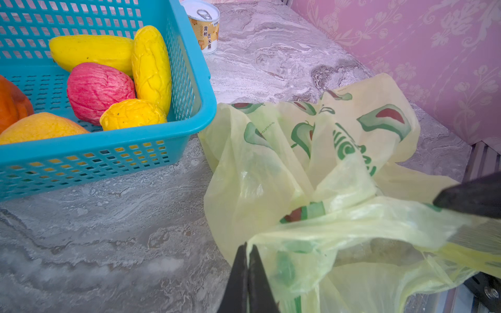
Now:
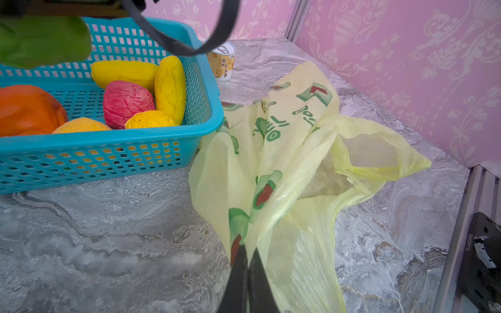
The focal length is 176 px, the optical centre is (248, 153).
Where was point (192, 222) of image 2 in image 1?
[172, 223]
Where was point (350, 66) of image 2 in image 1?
[351, 33]
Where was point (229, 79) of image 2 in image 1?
[214, 52]
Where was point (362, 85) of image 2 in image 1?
[363, 56]
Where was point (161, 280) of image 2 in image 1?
[136, 292]
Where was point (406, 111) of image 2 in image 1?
[410, 85]
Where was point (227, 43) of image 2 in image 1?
[208, 6]
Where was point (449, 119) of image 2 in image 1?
[456, 93]
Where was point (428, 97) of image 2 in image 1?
[435, 68]
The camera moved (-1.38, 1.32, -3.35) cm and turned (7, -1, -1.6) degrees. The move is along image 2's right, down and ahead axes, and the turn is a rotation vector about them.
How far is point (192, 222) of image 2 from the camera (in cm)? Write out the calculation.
In image 1: (172, 223)
Lens distortion: small
Corrected for the turn = (172, 223) rotated by (-7, 1, 1.6) degrees = (169, 246)
Disparity in y = 246 - 222 = 24 px
Pixels from centre = 246 - 153 = 93 px
Depth = (focal length * move down - pixels from centre * move ahead) / disparity = (176 * 1.32 - 93 * (-3.35)) / 24 = (232.32 - (-311.55)) / 24 = 543.87 / 24 = 22.7 cm
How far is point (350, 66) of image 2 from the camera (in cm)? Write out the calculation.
In image 1: (351, 33)
Lens distortion: small, but non-square pixels can throw off triangulation
Depth by eye: about 63.8 cm
